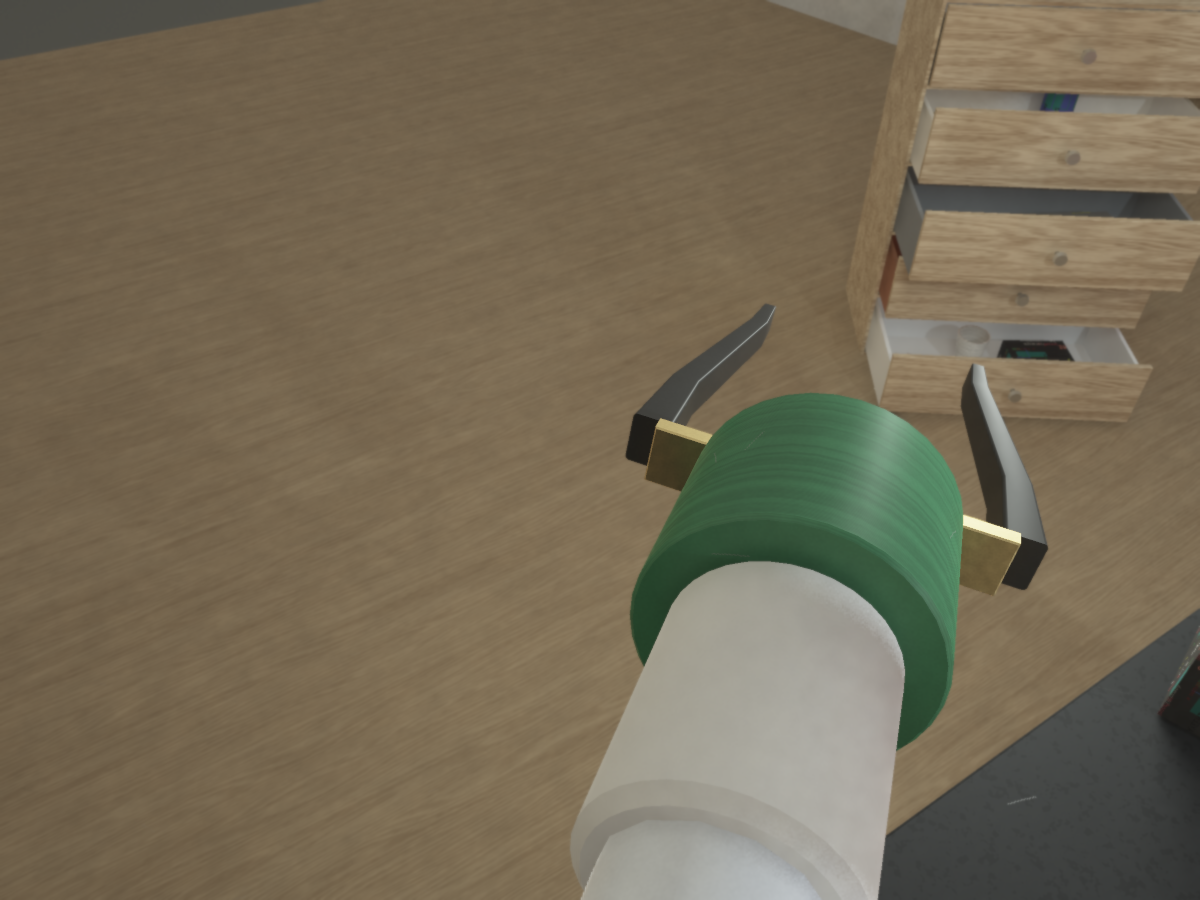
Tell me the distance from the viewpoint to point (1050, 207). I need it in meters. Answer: Approximately 2.18 m
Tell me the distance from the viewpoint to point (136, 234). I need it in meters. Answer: Approximately 2.73 m
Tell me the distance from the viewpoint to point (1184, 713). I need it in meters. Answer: Approximately 0.63 m
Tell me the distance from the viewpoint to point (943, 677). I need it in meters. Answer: Approximately 0.22 m
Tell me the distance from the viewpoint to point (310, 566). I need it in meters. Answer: Approximately 1.85 m
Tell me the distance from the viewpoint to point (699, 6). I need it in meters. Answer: Approximately 4.14 m
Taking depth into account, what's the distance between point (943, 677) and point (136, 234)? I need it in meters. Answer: Approximately 2.92 m
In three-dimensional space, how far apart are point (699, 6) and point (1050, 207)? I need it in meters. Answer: Approximately 2.44 m
